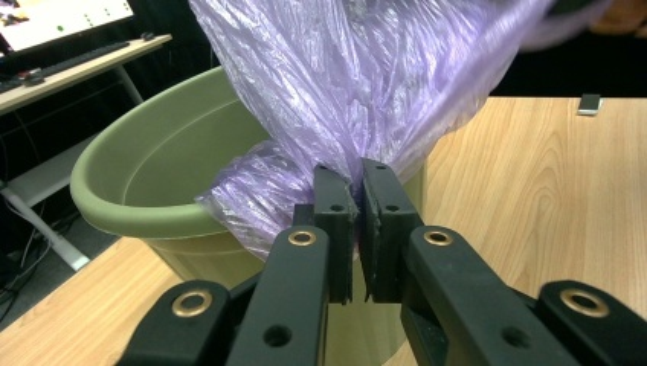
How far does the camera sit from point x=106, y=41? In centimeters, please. 176.8 centimeters
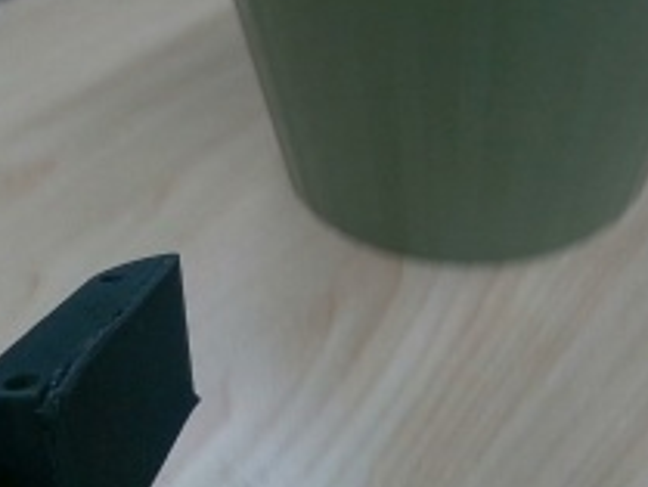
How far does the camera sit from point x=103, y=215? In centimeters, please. 29.7 centimeters
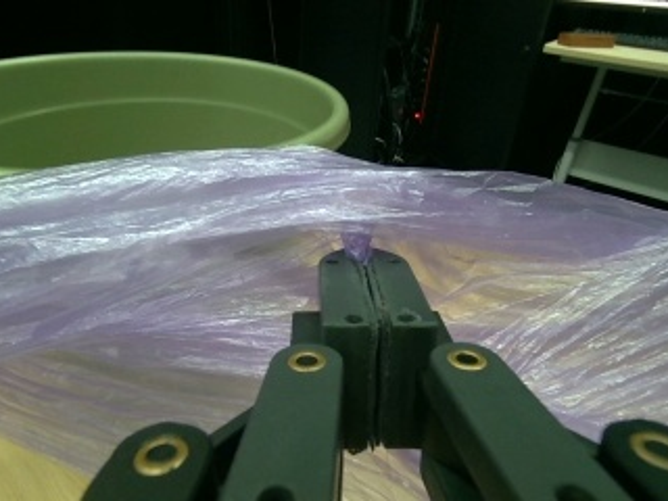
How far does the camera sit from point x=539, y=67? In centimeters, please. 155.1 centimeters
